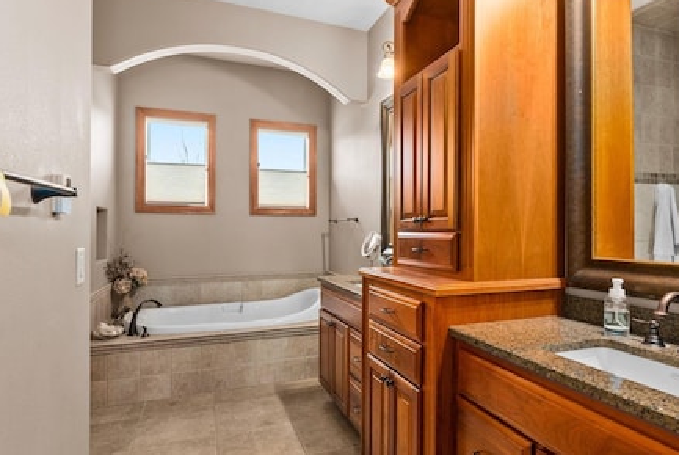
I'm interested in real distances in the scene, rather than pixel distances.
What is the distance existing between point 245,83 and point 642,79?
4.13m

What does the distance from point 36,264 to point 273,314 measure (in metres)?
3.55

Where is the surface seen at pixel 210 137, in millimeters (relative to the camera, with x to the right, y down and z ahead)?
(-1372, -972, 4648)

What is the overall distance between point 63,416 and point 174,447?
4.53 ft

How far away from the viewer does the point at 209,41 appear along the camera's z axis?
3.29 metres

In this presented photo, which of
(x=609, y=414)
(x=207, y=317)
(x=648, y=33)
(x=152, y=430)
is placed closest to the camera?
(x=609, y=414)

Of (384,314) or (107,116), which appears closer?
(384,314)

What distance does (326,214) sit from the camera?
5.00m

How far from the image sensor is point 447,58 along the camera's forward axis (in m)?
1.67

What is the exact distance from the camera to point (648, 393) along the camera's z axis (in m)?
0.82

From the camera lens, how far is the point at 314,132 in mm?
4994

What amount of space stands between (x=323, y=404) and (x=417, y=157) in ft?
6.61

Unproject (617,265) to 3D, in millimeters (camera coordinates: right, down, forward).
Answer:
(997, 138, 1392)

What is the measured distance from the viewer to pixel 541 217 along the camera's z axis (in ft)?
5.24

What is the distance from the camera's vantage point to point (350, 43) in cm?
369

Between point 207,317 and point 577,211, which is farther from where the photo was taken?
point 207,317

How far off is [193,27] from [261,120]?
159 cm

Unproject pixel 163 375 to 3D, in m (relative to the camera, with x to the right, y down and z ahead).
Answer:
(-1.29, 1.11, 3.16)

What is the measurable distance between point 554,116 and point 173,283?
3.93 m

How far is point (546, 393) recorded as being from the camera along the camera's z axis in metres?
1.02

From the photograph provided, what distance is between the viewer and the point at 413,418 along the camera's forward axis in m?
1.54

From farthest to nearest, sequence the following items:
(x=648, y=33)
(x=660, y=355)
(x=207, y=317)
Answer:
(x=207, y=317)
(x=648, y=33)
(x=660, y=355)

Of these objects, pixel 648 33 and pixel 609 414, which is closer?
pixel 609 414
